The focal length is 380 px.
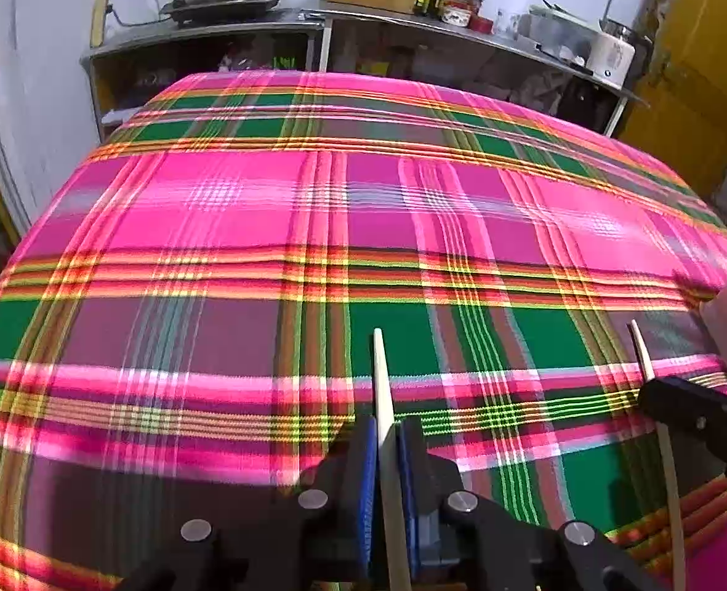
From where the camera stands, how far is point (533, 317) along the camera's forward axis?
0.171 meters

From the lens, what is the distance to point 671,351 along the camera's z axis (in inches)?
6.62

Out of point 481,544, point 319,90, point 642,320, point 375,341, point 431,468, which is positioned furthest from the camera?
point 319,90

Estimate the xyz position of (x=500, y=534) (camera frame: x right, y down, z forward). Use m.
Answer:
(0.027, 0.048, 0.062)

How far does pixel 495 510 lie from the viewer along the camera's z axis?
0.070 meters

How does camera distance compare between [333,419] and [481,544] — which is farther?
[333,419]

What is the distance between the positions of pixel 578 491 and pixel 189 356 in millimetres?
160

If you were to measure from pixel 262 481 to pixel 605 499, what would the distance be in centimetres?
13.0

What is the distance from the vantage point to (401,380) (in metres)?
0.140

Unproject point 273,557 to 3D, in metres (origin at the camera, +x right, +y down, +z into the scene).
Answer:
(-0.018, 0.049, 0.058)

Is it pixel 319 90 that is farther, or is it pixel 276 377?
pixel 319 90

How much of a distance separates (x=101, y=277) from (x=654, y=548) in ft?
0.914

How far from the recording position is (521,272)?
0.626 ft

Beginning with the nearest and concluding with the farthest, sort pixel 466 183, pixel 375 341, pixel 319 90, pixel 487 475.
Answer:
pixel 487 475 → pixel 375 341 → pixel 466 183 → pixel 319 90

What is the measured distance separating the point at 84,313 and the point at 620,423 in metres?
0.249

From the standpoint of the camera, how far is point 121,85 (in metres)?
0.931

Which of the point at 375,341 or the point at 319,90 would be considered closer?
the point at 375,341

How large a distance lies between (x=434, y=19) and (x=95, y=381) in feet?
4.817

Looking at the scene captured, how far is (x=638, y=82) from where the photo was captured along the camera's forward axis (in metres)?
0.959

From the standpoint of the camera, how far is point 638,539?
3.86 inches

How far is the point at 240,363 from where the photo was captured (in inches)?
5.32

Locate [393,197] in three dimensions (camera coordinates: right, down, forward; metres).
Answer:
(0.017, -0.058, 0.219)

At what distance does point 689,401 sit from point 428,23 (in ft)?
3.954
